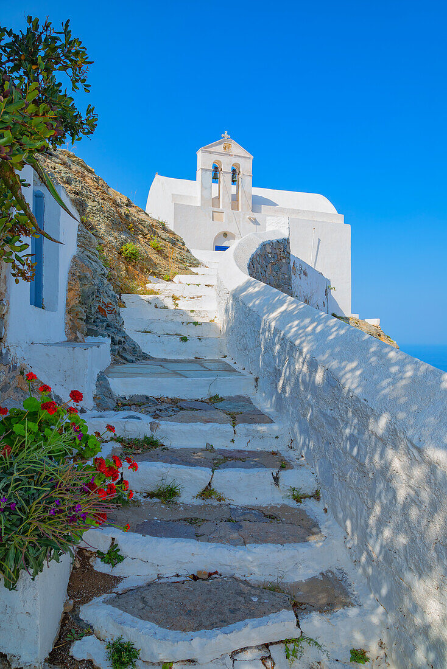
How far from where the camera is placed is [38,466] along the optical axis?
1.65m

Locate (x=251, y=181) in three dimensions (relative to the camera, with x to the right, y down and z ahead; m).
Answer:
(1.30, -7.21, 19.33)

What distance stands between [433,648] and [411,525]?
16.4 inches

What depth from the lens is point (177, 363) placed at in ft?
16.7

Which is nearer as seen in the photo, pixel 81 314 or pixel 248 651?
pixel 248 651

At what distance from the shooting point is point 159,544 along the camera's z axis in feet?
6.86

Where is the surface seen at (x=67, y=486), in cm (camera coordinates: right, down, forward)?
(-62, 60, 162)

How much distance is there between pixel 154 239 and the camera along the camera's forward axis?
36.7 ft

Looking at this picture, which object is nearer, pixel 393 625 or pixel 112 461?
pixel 393 625

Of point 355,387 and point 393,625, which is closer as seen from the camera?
point 393,625

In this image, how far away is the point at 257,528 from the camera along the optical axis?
2.32m

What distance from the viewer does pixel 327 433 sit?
8.28 feet

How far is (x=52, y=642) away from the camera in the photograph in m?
1.65

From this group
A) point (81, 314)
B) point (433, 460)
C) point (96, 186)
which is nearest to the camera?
point (433, 460)

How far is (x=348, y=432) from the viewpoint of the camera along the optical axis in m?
2.24

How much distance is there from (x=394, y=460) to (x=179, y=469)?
1.35m

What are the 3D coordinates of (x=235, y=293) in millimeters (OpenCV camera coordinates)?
(154, -535, 5340)

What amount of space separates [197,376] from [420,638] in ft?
9.94

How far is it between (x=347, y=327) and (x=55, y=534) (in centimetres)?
203

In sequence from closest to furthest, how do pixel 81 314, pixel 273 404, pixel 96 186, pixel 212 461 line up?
pixel 212 461, pixel 273 404, pixel 81 314, pixel 96 186

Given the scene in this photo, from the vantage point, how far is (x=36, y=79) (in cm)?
249

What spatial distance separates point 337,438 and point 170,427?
130 cm

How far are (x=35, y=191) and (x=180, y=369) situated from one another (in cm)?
232
